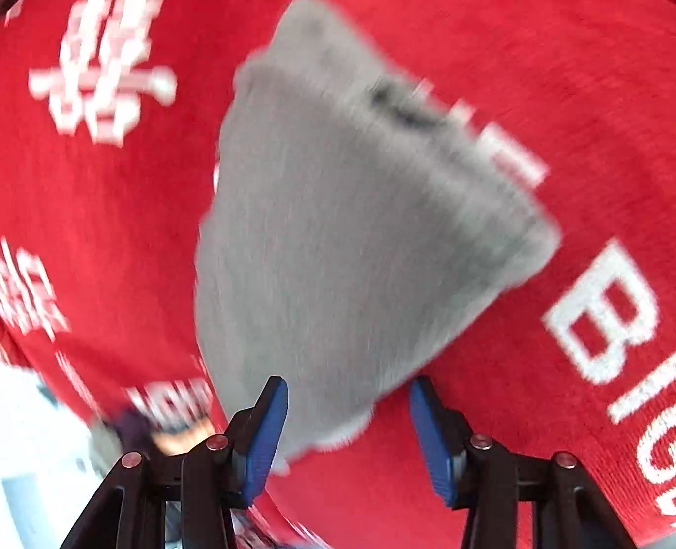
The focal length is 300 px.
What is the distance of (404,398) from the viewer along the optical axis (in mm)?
145

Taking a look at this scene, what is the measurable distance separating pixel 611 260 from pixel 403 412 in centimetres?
12.5

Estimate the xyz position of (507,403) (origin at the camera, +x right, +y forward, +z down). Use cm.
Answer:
(6.8, 10.0, 5.0)

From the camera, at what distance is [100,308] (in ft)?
1.414

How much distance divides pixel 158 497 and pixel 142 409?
93.9 cm

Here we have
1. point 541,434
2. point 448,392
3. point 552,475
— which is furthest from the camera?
point 448,392

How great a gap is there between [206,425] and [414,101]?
3.615 ft

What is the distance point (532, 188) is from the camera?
8.6 centimetres

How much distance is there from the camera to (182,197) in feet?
1.121

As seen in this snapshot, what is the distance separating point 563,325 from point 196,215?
0.400 metres

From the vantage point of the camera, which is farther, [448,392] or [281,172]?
[281,172]

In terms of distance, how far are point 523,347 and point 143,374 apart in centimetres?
80.7

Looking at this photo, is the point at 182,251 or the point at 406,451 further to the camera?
the point at 182,251

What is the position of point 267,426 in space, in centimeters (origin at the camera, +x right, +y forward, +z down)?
(-2.5, 9.2, 5.1)

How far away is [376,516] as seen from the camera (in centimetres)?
18.6

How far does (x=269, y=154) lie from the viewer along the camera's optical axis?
0.175m

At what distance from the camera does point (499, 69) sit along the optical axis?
0.278 feet

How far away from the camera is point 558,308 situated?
8.4 cm

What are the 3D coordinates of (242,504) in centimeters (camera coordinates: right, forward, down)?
(-2.6, 5.9, 5.8)

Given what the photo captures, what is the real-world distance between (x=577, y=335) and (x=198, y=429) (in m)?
1.111

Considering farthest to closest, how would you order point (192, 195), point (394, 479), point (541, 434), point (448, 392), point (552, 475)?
point (192, 195), point (394, 479), point (448, 392), point (541, 434), point (552, 475)

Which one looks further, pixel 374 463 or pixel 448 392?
pixel 374 463

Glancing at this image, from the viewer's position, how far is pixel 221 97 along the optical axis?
26.9 centimetres
